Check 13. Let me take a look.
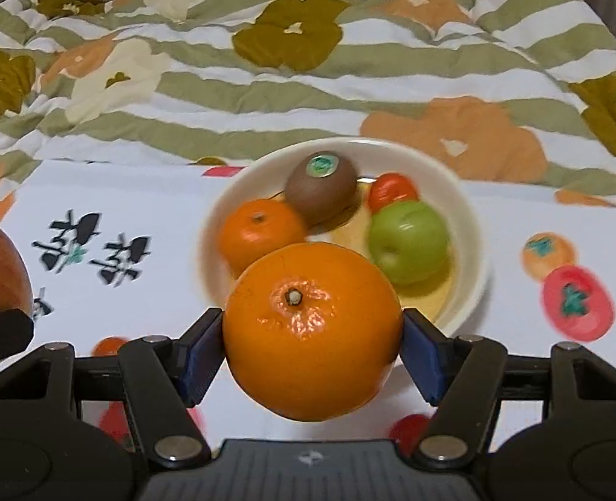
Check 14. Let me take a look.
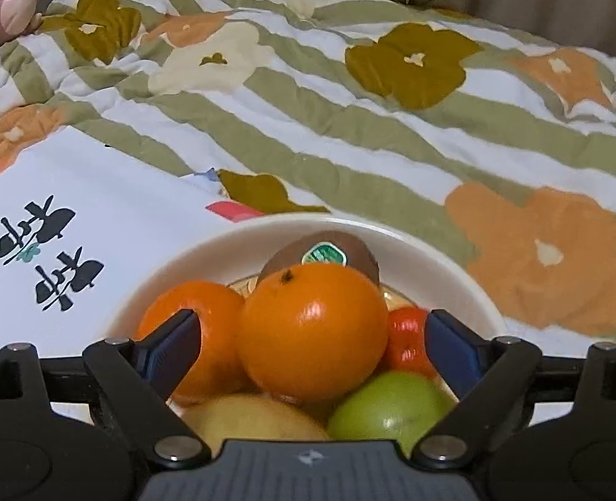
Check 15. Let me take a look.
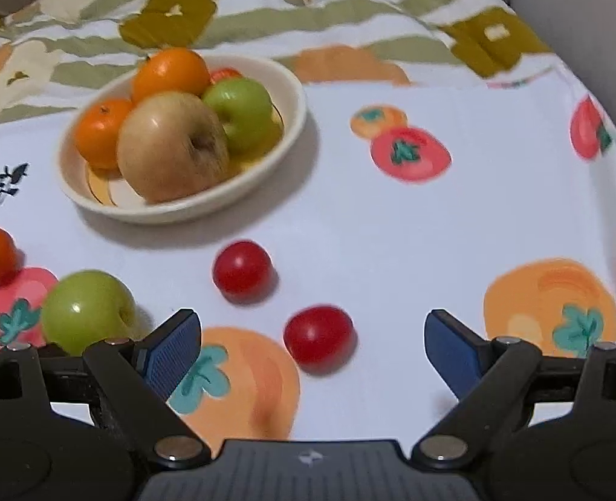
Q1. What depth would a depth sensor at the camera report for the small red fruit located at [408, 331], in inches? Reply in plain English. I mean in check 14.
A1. 7.6 inches or so.

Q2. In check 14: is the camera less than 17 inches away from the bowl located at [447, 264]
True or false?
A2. true

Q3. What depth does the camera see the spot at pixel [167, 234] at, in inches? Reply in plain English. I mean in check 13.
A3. Its depth is about 13.8 inches.

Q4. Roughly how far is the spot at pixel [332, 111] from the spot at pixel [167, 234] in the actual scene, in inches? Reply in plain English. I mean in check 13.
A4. The distance is about 17.2 inches.

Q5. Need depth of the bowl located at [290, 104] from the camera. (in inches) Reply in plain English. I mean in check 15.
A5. 12.7 inches.

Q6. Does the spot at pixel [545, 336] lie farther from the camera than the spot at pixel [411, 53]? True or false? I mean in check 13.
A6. false

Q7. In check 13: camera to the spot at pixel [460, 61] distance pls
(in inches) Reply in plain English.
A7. I'd say 27.8 inches.

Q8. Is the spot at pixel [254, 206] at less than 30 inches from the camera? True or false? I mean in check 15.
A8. true

